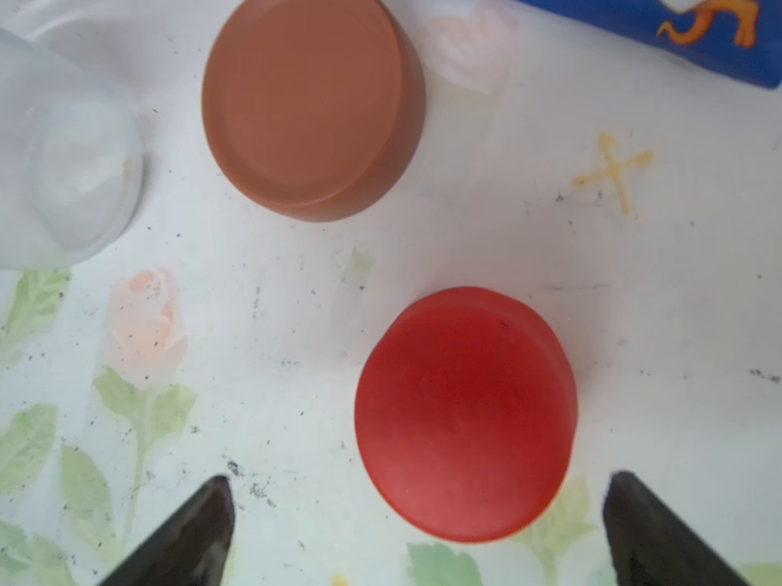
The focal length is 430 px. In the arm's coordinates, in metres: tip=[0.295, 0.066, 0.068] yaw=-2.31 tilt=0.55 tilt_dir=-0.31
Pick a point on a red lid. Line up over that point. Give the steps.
Red lid: at (465, 402)
Spot straight below the gripper: (447, 439)
Error right in the image ≈ 0.005 m
Error up in the image ≈ 0.010 m
Image right, in the arm's axes = (cos(yaw), sin(yaw)) = (cos(-2.31), sin(-2.31)) = (-0.674, -0.739)
Image up, in the arm's axes = (-sin(yaw), cos(yaw)) = (0.739, -0.674)
Move = error right * image right + error up * image up = 0.005 * (-0.674, -0.739) + 0.010 * (0.739, -0.674) = (0.004, -0.010) m
Goal = tip + move = (0.295, 0.066) + (0.004, -0.010) = (0.299, 0.056) m
Distance to move = sqrt(0.004^2 + (-0.010)^2) = 0.011 m
Lined up to begin with (within 0.02 m)? 0.011 < 0.02, so yes
